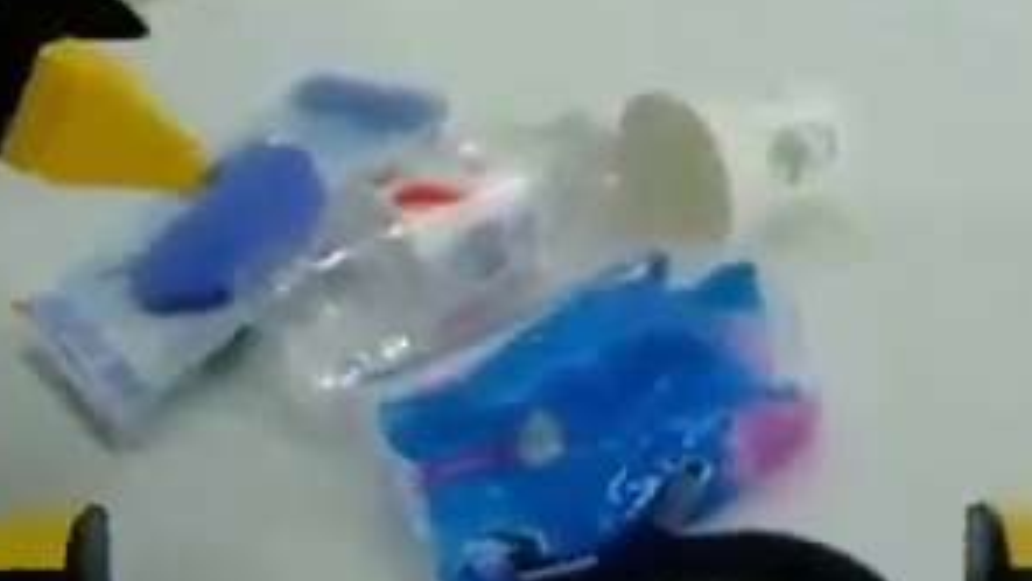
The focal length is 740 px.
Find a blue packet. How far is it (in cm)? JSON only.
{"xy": [634, 407], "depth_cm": 22.0}
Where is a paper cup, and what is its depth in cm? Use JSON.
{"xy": [711, 169], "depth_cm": 25.4}
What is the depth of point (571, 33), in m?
0.463
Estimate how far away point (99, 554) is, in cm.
8.4
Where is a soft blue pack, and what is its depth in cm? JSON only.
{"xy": [169, 292], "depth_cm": 29.6}
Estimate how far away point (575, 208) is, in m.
0.327
